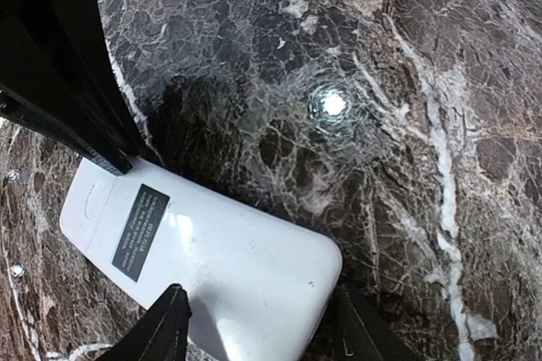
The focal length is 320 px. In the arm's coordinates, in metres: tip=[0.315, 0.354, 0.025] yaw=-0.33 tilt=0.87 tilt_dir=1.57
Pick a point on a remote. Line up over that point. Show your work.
Remote: at (213, 264)
Going straight down, the gripper lands at: (262, 300)
Offset right in the picture ~ -0.015 m
Offset up in the picture ~ 0.012 m
Picture right, in the arm's axes = (cos(yaw), sin(yaw)) = (cos(-0.33), sin(-0.33)) = (0.946, -0.324)
Picture up, in the arm's axes = (-sin(yaw), cos(yaw)) = (0.324, 0.946)
Move = offset right * picture right + offset up * picture up = -0.015 * (0.946, -0.324) + 0.012 * (0.324, 0.946) = (-0.010, 0.016) m
Goal = tip + move = (0.315, 0.354) + (-0.010, 0.016) = (0.305, 0.370) m
Length of the move = sqrt((-0.010)**2 + 0.016**2) = 0.019 m
Lined up before moving (within 0.02 m)? 0.019 < 0.02, so yes
